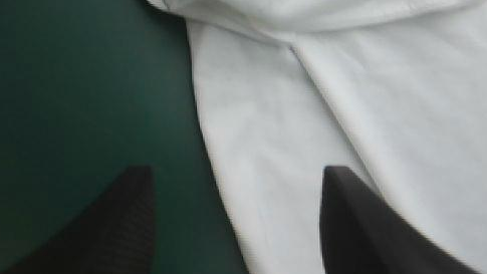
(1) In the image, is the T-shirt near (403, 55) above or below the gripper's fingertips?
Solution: above
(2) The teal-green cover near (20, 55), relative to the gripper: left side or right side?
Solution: left
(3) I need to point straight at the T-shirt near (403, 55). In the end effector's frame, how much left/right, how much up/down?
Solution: right 10.1 centimetres, then down 2.7 centimetres
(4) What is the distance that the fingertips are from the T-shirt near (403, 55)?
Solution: approximately 21.3 centimetres
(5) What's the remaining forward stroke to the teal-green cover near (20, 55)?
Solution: approximately 16.0 centimetres
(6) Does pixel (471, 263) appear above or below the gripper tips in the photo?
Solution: below
